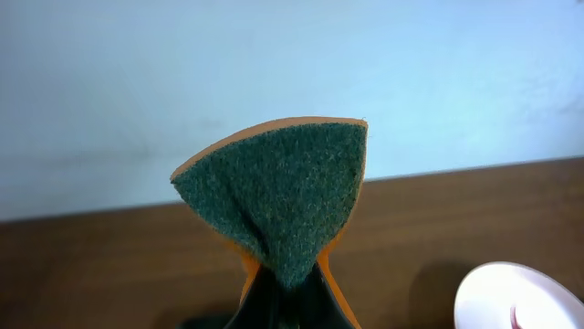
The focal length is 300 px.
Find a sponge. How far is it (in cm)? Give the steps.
Pixel: (268, 184)
Endpoints: (221, 234), (364, 155)
Size in pixels = √((364 − 221)² + (234 − 155)²) = 163 px
Real size ≈ 4.8 cm
Distance = focal length × real size ÷ size in pixels = 300 × 4.8 ÷ 163 = 8.8 cm
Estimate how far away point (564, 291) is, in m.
0.400
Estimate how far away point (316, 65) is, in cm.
42.0
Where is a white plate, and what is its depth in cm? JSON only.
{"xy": [507, 293], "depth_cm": 40.8}
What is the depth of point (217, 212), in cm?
8.5
